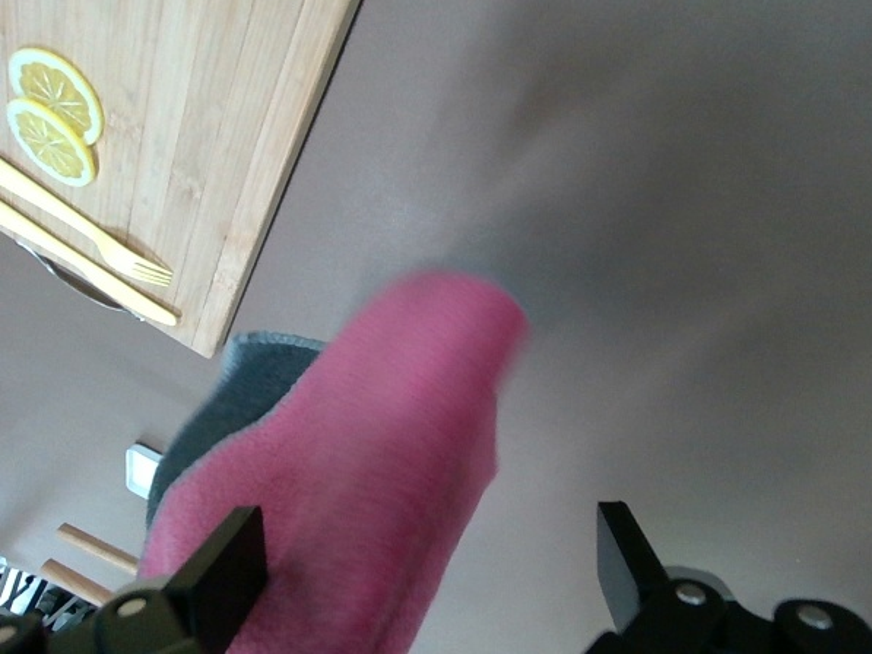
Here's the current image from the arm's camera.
Describe the move, relative to the hand, that would put the fingertips at the pink cloth near x=368, y=470. In mm, please. Tell me briefly.
=> 19 mm left, 11 mm up and 4 mm forward.
